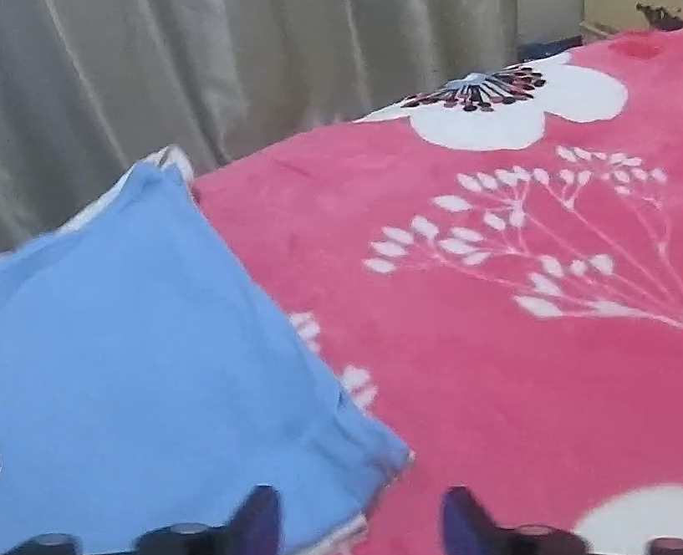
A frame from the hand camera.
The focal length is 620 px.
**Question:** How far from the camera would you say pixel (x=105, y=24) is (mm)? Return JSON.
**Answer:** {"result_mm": 1145}

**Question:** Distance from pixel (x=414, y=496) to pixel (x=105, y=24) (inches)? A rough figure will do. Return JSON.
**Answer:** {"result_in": 48}

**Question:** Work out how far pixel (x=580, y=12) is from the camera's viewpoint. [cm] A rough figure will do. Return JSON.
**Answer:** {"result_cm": 146}

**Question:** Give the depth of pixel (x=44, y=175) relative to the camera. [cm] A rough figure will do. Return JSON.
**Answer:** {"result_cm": 126}

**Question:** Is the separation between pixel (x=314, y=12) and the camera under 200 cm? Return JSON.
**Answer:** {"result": true}

